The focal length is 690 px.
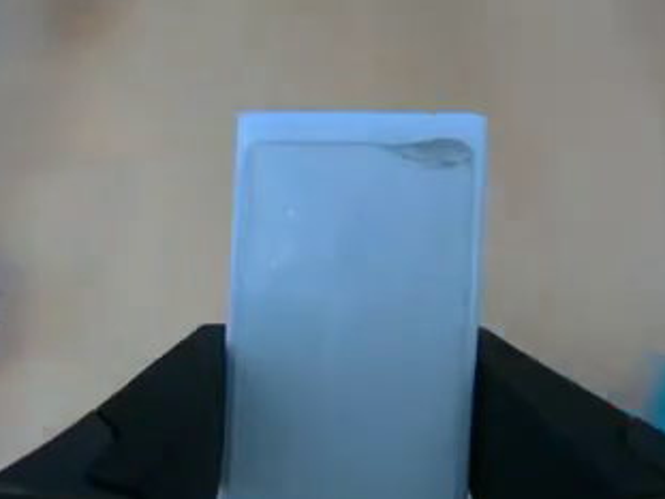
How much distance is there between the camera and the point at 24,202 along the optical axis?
276 millimetres

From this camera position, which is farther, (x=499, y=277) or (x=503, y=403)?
(x=499, y=277)

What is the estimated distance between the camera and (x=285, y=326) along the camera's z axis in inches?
3.77

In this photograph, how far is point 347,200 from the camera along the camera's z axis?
0.312 feet

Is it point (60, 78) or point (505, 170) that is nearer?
point (505, 170)

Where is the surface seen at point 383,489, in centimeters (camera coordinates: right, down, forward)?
(0.7, 3.2, 9.3)

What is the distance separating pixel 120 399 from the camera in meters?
0.08

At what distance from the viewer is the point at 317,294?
0.313 feet

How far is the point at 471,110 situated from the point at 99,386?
0.530 feet

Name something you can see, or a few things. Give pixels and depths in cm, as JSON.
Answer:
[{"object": "pale grey-blue block", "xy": [356, 326], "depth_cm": 9.4}]

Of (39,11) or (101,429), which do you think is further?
(39,11)

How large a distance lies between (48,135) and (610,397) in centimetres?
23.1

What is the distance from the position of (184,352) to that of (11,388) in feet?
0.65

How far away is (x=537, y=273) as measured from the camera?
0.695 ft

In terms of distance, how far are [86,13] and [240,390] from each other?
250 millimetres

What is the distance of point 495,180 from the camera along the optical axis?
0.22 m

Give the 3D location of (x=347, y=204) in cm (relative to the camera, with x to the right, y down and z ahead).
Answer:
(0.2, -0.6, 9.5)

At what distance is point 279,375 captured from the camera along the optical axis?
9.6 centimetres
